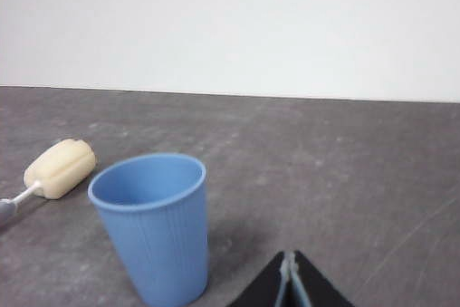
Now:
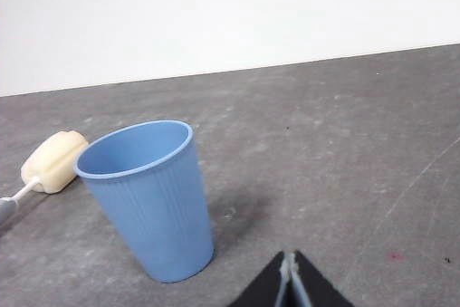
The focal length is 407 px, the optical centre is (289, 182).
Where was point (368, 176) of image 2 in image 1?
[363, 226]
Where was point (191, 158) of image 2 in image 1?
[201, 195]
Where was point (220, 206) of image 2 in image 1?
[217, 237]
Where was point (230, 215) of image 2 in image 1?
[226, 247]
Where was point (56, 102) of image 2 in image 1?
[62, 102]
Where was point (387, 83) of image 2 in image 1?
[388, 133]
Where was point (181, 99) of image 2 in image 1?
[188, 117]
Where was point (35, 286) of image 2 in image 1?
[27, 295]
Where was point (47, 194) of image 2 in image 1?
[46, 199]
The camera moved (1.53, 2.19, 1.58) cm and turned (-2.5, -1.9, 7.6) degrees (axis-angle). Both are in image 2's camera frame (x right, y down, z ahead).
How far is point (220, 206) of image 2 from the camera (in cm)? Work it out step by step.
In image 1: (217, 237)
Lens distortion: small
Corrected for the turn = (217, 237) rotated by (2.5, 1.9, -7.6) degrees = (238, 227)
Parallax in y = 227 - 206 = 21 px
Pixels from centre = 227 - 182 = 45 px
Depth = (focal length · move down - pixels from centre · move ahead) / parallax = (407 · 2.19 - 45 · 1.58) / 21 = (891.33 - 71.1) / 21 = 820.23 / 21 = 39.1 cm
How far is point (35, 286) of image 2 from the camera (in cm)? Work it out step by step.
In image 1: (27, 295)
Lens distortion: small
Corrected for the turn = (27, 295) rotated by (2.5, 1.9, -7.6) degrees = (64, 306)
Parallax in x = 64 - 35 = 29 px
Pixels from centre = 64 - 289 = -225 px
Depth = (focal length · move right - pixels from centre · move ahead) / parallax = (407 · 1.53 - (-225) · 1.58) / 29 = (622.71 - (-355.5)) / 29 = 978.21 / 29 = 33.7 cm
